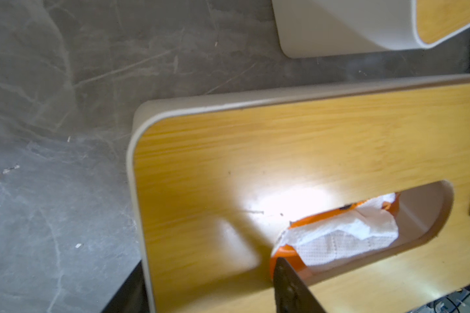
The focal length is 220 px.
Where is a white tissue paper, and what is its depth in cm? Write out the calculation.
Position in the image: (361, 231)
Edge pixels: (331, 217), (345, 257)
Span in pixels = sqrt((345 - 331)**2 + (257 - 217)**2) = 42 px
True span ~ 2.3 cm
Distance from the camera = focal length * true span / span in pixels = 220 * 2.3 / 42 = 12.0 cm
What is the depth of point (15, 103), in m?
0.13
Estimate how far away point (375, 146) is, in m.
0.10
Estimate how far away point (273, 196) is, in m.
0.09
